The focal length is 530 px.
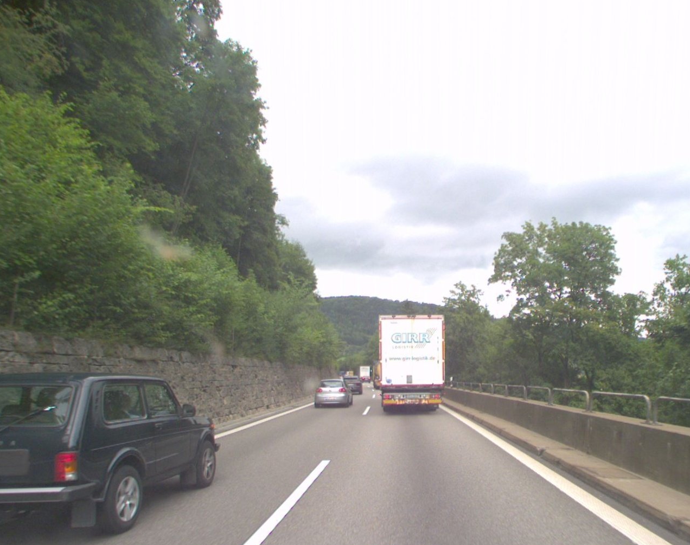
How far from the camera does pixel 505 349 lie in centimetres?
3690

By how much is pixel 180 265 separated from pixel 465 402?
14.3 m

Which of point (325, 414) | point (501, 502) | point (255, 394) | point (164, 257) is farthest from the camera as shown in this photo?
point (255, 394)

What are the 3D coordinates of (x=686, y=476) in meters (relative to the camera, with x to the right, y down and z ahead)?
(3.99, 2.30, 5.44)

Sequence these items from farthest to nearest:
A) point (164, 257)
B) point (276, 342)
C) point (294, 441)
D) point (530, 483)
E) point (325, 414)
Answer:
point (276, 342)
point (325, 414)
point (164, 257)
point (294, 441)
point (530, 483)

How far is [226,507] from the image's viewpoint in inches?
235

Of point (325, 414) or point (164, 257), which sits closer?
point (164, 257)

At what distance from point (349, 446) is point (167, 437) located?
5677 millimetres

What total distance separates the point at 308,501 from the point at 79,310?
24.7ft

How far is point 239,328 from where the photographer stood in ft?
76.2

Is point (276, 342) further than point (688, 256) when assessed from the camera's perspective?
No

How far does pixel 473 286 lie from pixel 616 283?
921 inches

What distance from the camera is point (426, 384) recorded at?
1946 centimetres

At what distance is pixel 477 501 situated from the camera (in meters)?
5.85

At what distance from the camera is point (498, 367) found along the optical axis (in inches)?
1561

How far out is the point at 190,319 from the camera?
625 inches

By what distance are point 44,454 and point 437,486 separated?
469 cm

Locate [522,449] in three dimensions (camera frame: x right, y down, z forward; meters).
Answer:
(3.63, 3.51, 9.95)

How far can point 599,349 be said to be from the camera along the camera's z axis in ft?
89.6

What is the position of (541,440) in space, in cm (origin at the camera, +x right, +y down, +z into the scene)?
(418, 346, 1037)

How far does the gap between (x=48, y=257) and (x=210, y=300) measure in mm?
6683

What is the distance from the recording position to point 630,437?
7.01 m

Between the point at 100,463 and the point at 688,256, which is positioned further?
the point at 688,256
